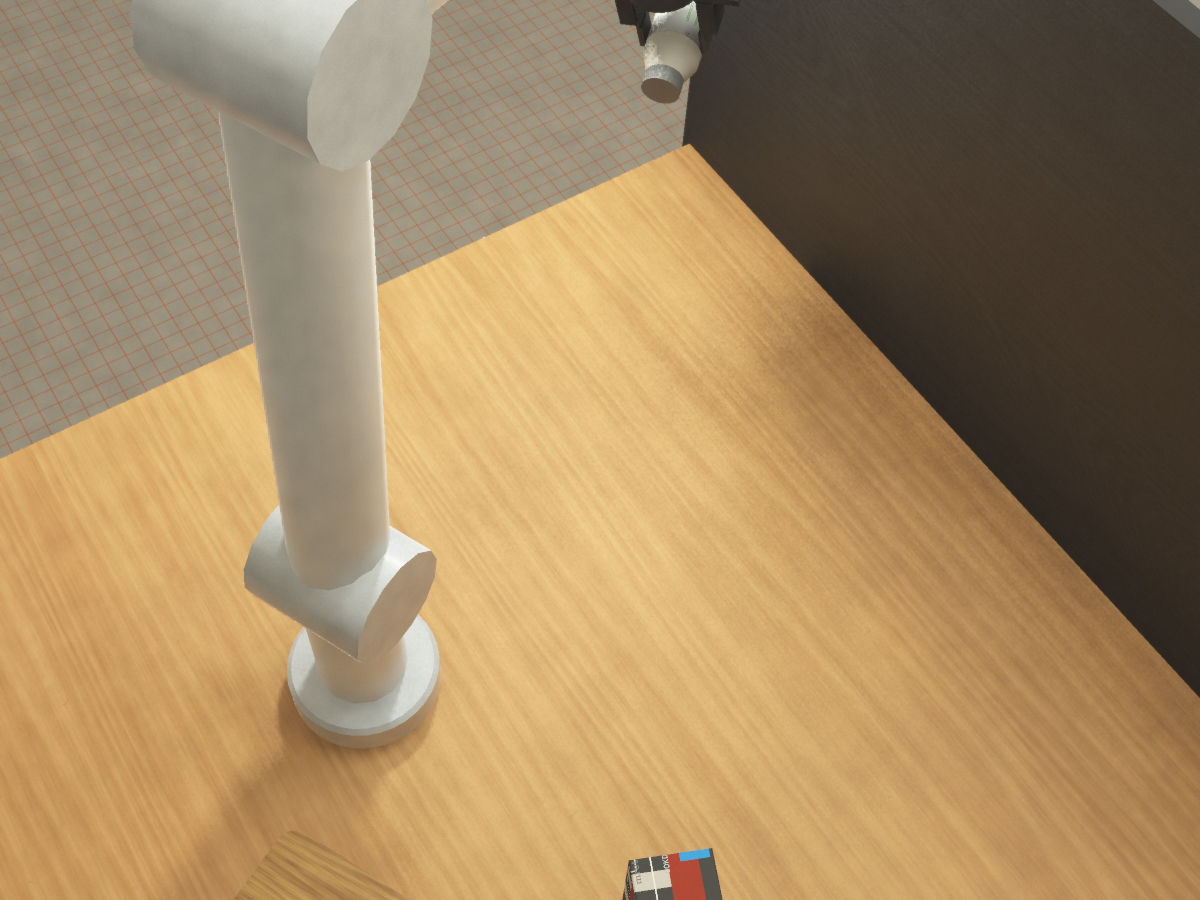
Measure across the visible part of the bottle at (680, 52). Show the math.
True size: about 4.4 cm
Endpoints: (643, 50), (701, 54)
Apparent size = sqrt((701 - 643)^2 + (54 - 50)^2) = 58 px
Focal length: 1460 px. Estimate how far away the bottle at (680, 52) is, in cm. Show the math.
Distance from the camera = focal length * true size / apparent size = 1460 * 4.4 / 58 = 110.8 cm
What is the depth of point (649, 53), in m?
1.099
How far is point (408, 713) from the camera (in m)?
1.152
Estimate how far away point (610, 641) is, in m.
1.228
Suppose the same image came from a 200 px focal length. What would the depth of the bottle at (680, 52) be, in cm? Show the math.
Distance from the camera = focal length * true size / apparent size = 200 * 4.4 / 58 = 15.2 cm
